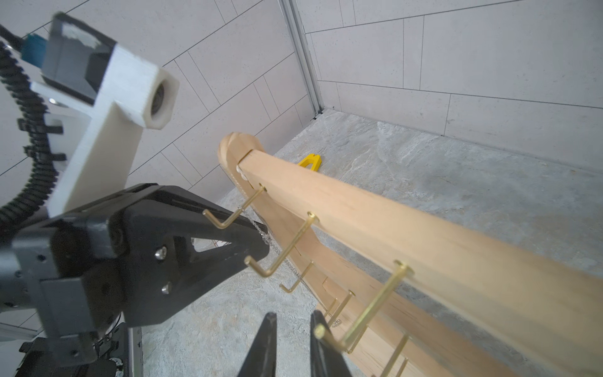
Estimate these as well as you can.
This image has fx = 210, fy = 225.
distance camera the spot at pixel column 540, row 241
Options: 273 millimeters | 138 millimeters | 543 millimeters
273 millimeters

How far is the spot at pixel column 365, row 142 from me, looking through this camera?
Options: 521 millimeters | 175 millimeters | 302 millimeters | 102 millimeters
521 millimeters

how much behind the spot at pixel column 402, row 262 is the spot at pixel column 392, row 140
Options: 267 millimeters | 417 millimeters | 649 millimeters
417 millimeters

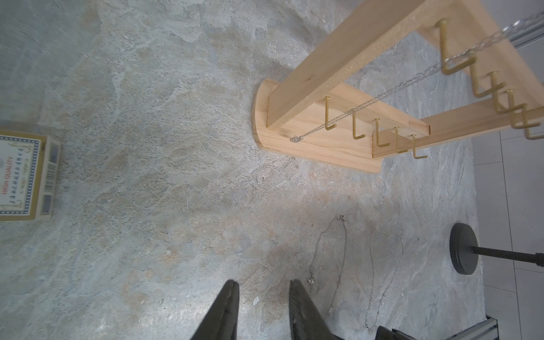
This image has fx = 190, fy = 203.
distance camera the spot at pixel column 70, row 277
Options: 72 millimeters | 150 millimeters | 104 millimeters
150 millimeters

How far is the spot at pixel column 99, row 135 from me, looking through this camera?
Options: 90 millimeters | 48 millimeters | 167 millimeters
167 millimeters

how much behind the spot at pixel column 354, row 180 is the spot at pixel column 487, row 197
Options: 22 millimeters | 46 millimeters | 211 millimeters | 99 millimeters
211 millimeters

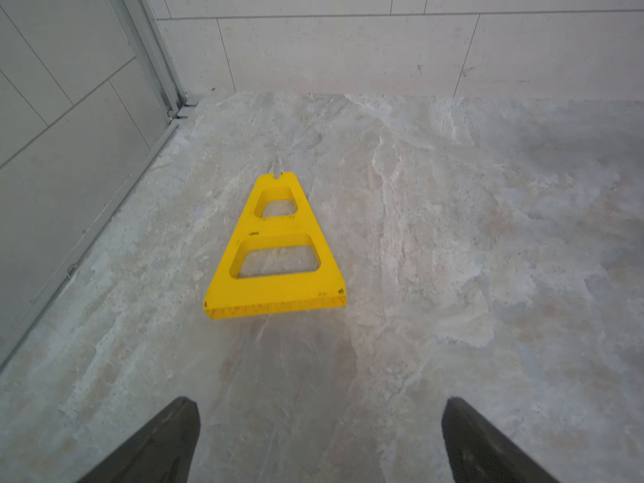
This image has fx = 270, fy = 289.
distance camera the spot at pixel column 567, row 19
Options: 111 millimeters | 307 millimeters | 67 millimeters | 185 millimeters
307 millimeters

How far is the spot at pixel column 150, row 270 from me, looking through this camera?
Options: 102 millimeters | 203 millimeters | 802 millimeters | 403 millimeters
203 millimeters

